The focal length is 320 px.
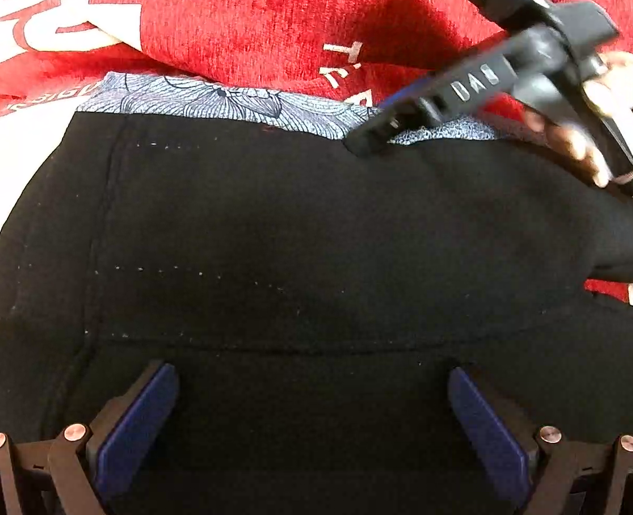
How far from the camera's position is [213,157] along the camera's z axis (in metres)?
0.16

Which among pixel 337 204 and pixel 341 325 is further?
pixel 337 204

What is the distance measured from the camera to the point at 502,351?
123 mm

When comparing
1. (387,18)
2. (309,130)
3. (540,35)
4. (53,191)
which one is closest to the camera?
(540,35)

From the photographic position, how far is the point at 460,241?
15.1cm

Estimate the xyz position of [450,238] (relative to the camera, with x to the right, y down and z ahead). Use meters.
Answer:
(0.066, -0.010, 0.152)

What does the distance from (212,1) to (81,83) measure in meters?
0.17

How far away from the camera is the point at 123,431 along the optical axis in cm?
6.9

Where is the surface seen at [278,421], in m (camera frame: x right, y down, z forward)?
(-0.013, 0.058, 0.105)

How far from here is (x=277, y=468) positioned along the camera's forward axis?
0.09 meters

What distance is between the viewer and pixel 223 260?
0.13 m

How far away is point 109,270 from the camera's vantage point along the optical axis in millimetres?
120

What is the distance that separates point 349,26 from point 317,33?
29 mm

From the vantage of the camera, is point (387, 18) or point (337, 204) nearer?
point (337, 204)

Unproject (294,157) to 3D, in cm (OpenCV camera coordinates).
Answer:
(-1.1, -5.4, 17.0)

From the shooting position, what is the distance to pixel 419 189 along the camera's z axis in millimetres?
167

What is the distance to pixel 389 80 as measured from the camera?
243 mm

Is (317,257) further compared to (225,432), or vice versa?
(317,257)

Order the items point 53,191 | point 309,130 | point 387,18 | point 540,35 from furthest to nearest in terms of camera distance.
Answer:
point 387,18, point 309,130, point 53,191, point 540,35

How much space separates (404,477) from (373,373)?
0.04m

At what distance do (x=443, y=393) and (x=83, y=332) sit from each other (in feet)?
0.48

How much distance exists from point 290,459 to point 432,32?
30.8 cm

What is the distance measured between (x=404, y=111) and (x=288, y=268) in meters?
0.09
